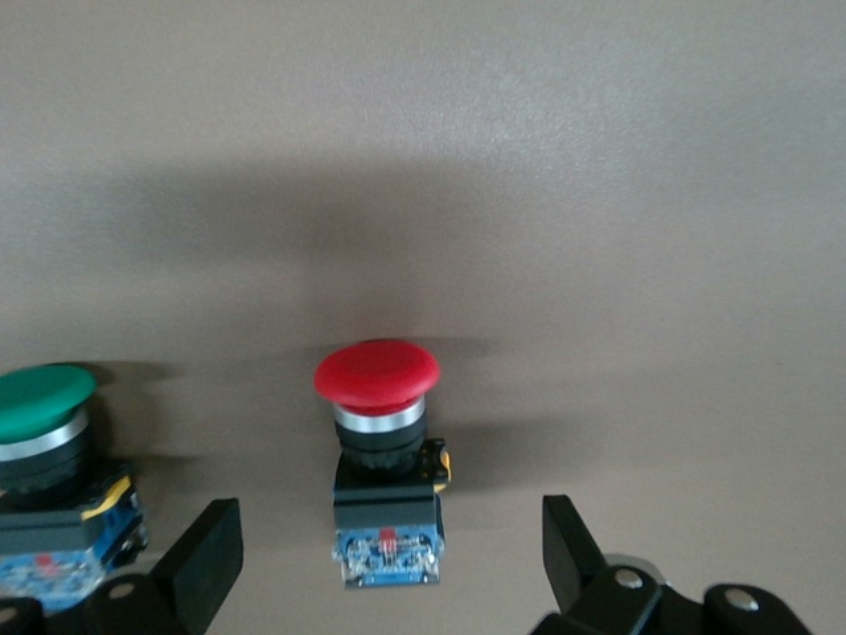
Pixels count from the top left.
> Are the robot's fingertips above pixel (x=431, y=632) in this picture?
Yes.
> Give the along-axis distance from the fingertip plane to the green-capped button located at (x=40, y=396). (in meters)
0.005 meters ahead.
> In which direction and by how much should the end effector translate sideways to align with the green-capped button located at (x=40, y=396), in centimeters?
Best guess: 11.4 centimeters to the left.
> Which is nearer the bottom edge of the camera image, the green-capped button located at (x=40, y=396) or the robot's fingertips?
The robot's fingertips are nearer the bottom of the camera image than the green-capped button located at (x=40, y=396).
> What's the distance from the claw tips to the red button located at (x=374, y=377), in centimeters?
Approximately 4.2 centimeters.
